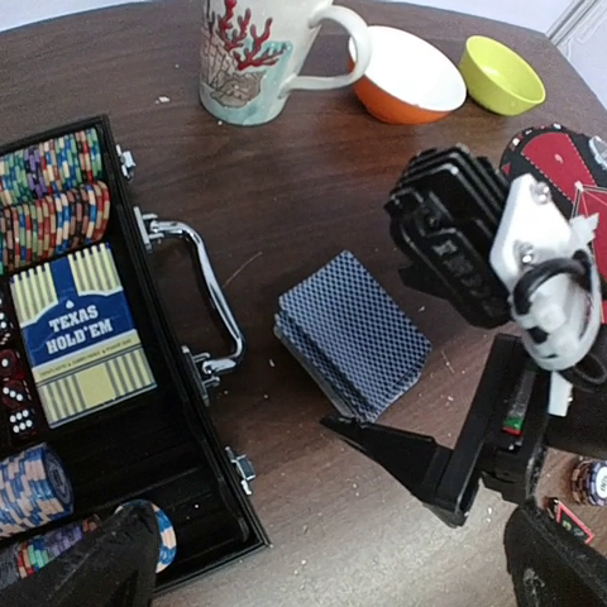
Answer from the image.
Query: lateral delta fingertips to the open black case at (183, 419)
Tell me briefly.
Result: 7.9 cm left, approximately.
Query: What is the projected distance from the fingertips to the open black case at (183, 419) along the approach direction? Tell me briefly.
Result: About 10.5 cm.
